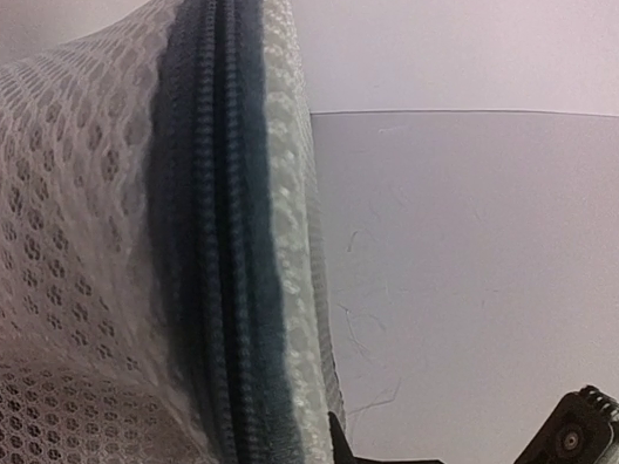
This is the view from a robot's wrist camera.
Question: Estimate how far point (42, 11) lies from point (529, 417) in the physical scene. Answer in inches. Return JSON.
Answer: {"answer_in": 36.3}

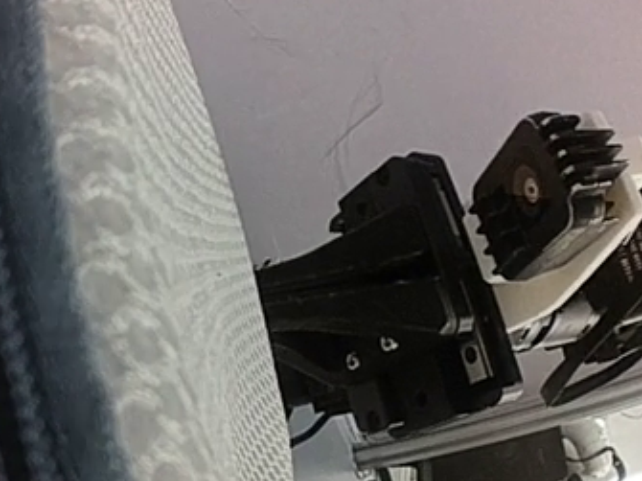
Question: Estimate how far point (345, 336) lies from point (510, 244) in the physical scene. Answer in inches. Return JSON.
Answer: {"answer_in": 2.8}

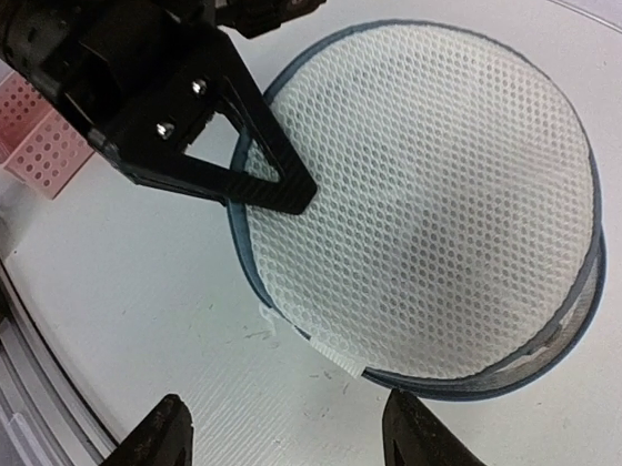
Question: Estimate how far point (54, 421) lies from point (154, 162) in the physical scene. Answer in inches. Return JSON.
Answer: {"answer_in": 10.5}

